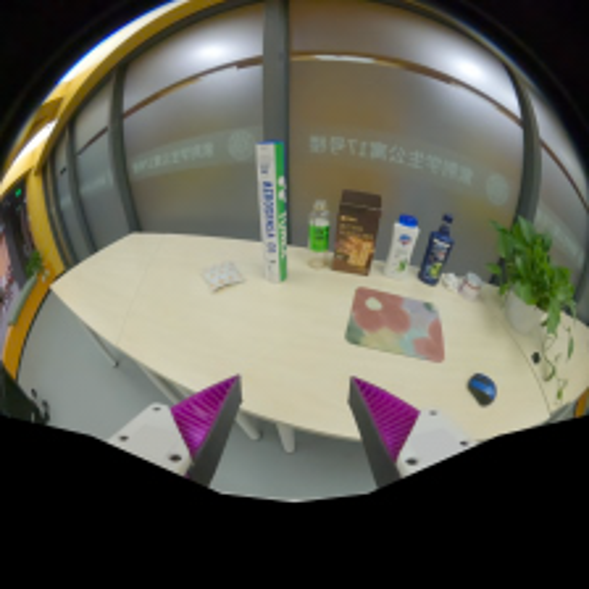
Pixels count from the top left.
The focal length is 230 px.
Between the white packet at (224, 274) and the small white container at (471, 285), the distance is 78.6 cm.
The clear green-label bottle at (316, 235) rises 15.3 cm from the table.
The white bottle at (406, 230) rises 20.0 cm from the table.
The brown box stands 24.6 cm high.
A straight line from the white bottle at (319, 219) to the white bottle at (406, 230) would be 24.9 cm long.
